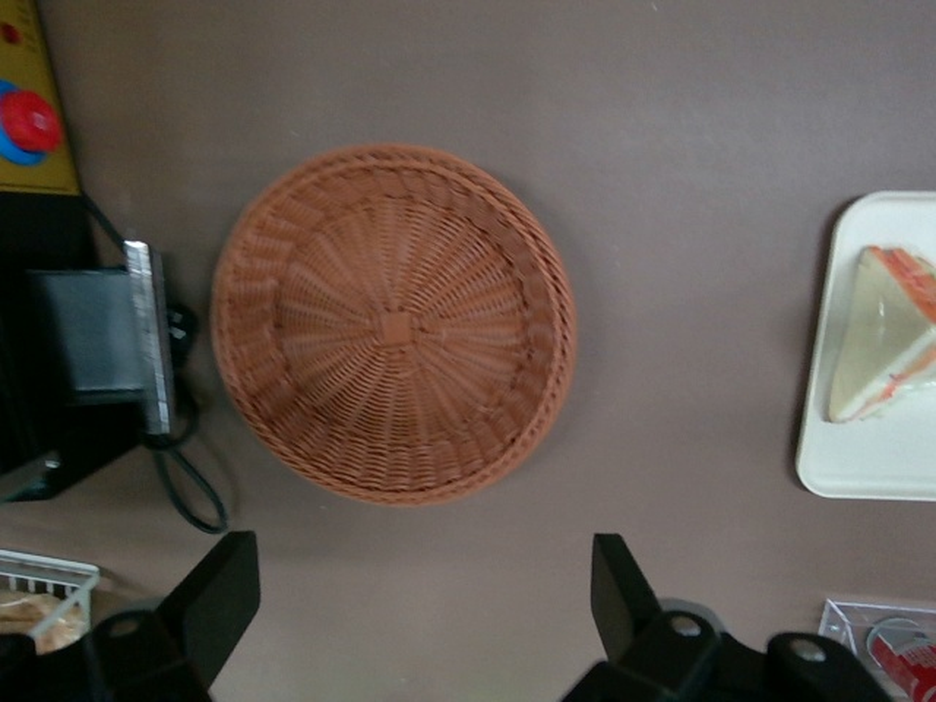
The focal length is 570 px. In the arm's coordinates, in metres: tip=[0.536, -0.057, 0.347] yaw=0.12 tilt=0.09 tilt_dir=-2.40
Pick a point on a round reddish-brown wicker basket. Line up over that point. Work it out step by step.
Round reddish-brown wicker basket: at (392, 323)
Where the gripper would land: (483, 335)
Error right in the image: about -0.078 m
Error up in the image: about 0.011 m
Image right, in the arm's axes = (cos(yaw), sin(yaw)) = (cos(0.12), sin(0.12)) = (0.993, 0.120)
Image up, in the arm's axes = (-sin(yaw), cos(yaw)) = (-0.120, 0.993)
Move = error right * image right + error up * image up = -0.078 * (0.993, 0.120) + 0.011 * (-0.120, 0.993) = (-0.079, 0.002) m
Target = tip + move = (0.536, -0.057) + (-0.079, 0.002) = (0.457, -0.055) m
Length of the move = sqrt((-0.079)^2 + 0.002^2) = 0.079 m
Already lined up (within 0.02 m)? 0.079 >= 0.02, so no
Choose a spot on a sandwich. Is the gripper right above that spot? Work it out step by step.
Sandwich: at (878, 353)
Where the gripper would land: (483, 335)
Error right in the image: about 0.310 m
Error up in the image: about -0.009 m
Image right, in the arm's axes = (cos(yaw), sin(yaw)) = (cos(0.12), sin(0.12)) = (0.993, 0.120)
Image up, in the arm's axes = (-sin(yaw), cos(yaw)) = (-0.120, 0.993)
Move = error right * image right + error up * image up = 0.310 * (0.993, 0.120) + (-0.009) * (-0.120, 0.993) = (0.309, 0.028) m
Target = tip + move = (0.536, -0.057) + (0.309, 0.028) = (0.845, -0.029) m
Length of the move = sqrt(0.309^2 + 0.028^2) = 0.310 m
Lined up (within 0.02 m)? 0.310 >= 0.02, so no
